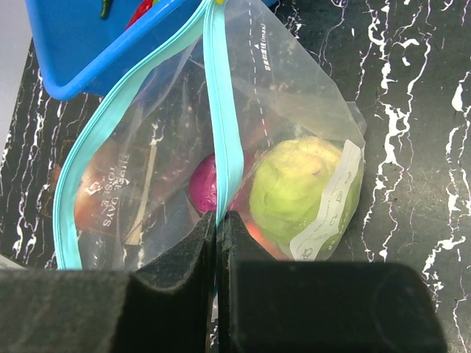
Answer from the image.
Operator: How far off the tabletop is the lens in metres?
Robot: 0.357
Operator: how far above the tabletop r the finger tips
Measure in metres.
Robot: 0.225
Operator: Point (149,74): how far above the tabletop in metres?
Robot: 0.238
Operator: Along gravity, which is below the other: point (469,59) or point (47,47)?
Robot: point (469,59)
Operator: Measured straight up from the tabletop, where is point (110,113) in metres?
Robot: 0.243
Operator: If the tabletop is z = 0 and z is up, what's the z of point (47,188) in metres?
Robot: 0.000
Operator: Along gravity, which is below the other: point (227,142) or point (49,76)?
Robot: point (49,76)
